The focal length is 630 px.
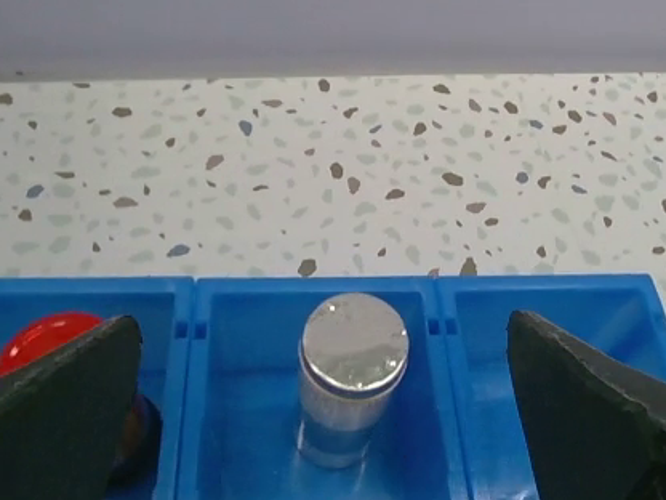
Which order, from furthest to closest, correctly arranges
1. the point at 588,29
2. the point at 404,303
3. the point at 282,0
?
1. the point at 588,29
2. the point at 282,0
3. the point at 404,303

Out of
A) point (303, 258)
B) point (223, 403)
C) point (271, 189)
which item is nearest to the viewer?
point (223, 403)

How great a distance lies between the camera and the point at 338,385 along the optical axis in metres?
0.322

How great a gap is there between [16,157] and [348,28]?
1.152ft

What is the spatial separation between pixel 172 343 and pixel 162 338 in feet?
0.176

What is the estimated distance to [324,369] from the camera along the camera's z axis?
326 millimetres

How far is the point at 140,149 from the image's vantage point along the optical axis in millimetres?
596

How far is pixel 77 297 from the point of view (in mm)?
386

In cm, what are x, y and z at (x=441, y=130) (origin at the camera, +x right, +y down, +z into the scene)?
(11.2, -12.4, 63.7)

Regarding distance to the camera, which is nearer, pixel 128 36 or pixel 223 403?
pixel 223 403

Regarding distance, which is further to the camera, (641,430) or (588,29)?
(588,29)

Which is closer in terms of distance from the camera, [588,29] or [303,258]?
[303,258]

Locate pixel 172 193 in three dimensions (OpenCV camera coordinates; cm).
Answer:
(-14.5, -5.2, 57.0)

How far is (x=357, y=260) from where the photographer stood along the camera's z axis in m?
0.543

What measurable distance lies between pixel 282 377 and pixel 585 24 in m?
0.516

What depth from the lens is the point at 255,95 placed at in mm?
646

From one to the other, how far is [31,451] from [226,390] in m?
0.367

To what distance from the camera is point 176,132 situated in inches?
24.05

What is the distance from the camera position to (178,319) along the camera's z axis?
1.241 ft

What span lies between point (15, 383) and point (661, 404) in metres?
0.099

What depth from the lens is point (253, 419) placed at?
459 millimetres

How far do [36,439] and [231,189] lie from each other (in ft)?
1.587

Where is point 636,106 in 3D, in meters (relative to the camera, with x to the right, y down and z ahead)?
(0.342, -0.161, 0.680)
